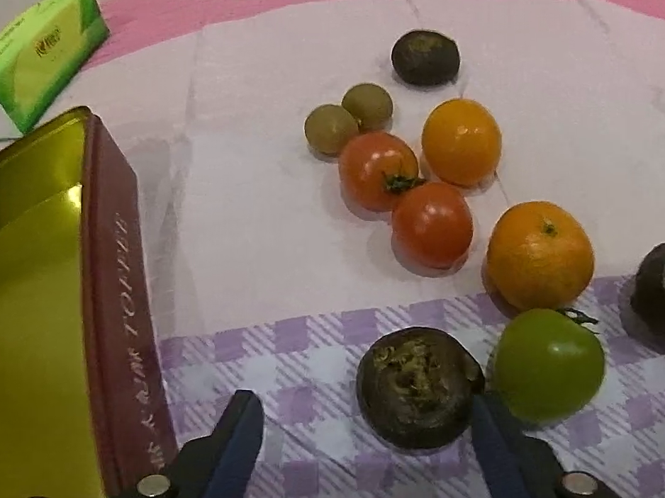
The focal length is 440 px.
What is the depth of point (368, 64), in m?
0.233
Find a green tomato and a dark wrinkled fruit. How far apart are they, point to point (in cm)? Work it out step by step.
Green tomato: at (549, 364), depth ≈ 12.1 cm
Dark wrinkled fruit: at (415, 385), depth ≈ 12.9 cm
Offset across the image ≈ 4.0 cm
Depth offset = 12.9 - 12.1 = 0.8 cm
Straight-line distance = √(offset across the image² + depth offset²) = √(4.0² + 0.8²) = 4.1 cm
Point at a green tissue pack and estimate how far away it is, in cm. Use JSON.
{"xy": [30, 61], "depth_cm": 21.9}
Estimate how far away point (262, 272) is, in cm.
17.4
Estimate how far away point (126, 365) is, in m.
0.130
